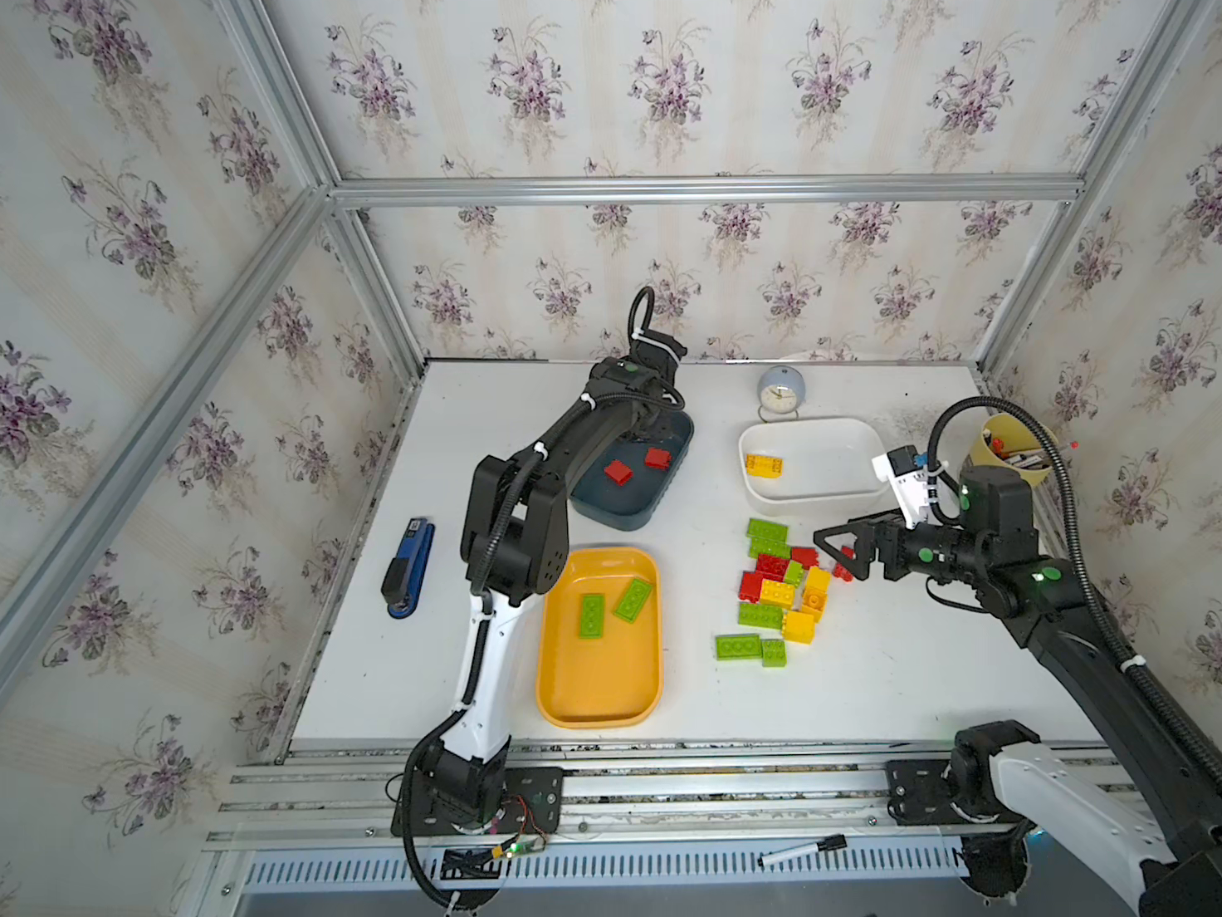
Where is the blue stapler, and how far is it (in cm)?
(402, 585), 89.2 cm
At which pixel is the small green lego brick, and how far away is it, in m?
(775, 651), 0.851 m
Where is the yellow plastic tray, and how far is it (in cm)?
(601, 614), 91.0 cm
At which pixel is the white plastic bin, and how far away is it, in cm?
(802, 467), 109.0 cm
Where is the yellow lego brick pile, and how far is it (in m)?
(798, 626), 0.865 m
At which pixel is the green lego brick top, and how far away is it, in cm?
(763, 537), 98.0 cm
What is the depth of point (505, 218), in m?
1.08
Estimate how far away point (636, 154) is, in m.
1.00
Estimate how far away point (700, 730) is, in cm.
79.5
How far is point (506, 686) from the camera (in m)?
0.64
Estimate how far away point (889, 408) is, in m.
1.18
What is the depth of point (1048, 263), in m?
1.08
